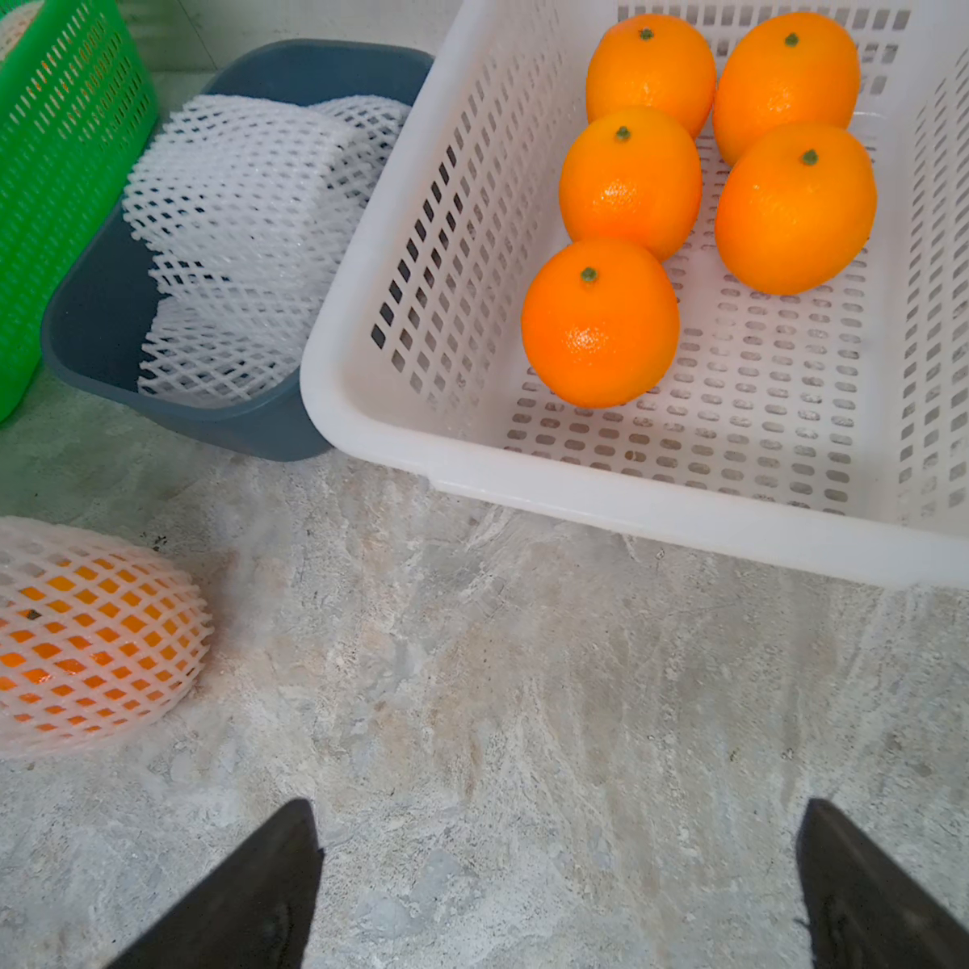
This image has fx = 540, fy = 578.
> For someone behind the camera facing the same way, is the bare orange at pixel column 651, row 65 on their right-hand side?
yes
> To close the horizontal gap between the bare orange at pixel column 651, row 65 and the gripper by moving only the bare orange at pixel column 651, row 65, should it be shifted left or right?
left
